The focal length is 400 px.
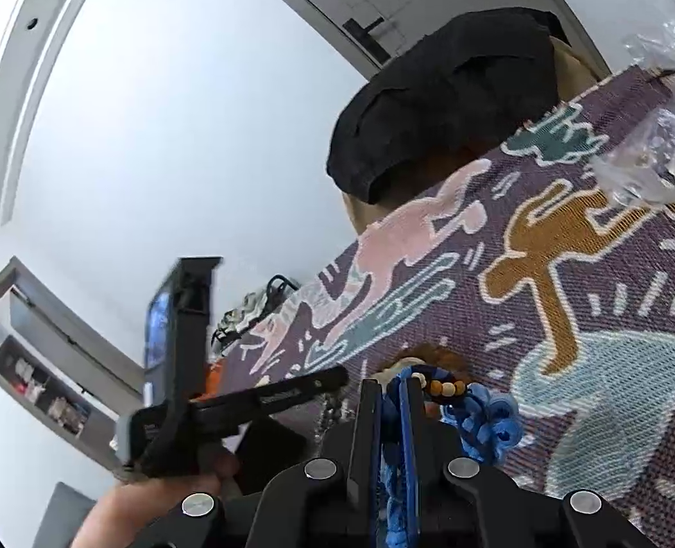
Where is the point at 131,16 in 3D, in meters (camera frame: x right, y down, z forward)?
(-1.033, -1.229, 1.412)

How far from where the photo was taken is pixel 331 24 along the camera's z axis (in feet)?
4.536

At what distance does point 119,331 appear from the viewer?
264.8 cm

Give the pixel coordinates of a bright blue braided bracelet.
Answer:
(477, 421)

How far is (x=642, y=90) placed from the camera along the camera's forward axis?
10.70 inches

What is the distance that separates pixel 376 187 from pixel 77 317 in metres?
2.718

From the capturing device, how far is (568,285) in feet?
0.753

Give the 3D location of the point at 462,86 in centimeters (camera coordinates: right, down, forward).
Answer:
(19.3, -30.6, 56.7)

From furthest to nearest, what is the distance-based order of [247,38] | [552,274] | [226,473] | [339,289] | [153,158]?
1. [153,158]
2. [247,38]
3. [339,289]
4. [552,274]
5. [226,473]

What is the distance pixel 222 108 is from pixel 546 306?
5.773ft

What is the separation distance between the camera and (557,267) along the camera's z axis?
9.80 inches

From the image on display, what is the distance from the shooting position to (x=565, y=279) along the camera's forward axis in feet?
0.771

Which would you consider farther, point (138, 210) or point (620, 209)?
point (138, 210)

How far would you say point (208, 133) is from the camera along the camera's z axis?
1.733 m

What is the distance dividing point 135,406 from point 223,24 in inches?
108.02

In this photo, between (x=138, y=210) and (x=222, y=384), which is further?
(x=138, y=210)

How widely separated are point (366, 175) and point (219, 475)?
1.754 feet

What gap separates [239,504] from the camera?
0.236ft
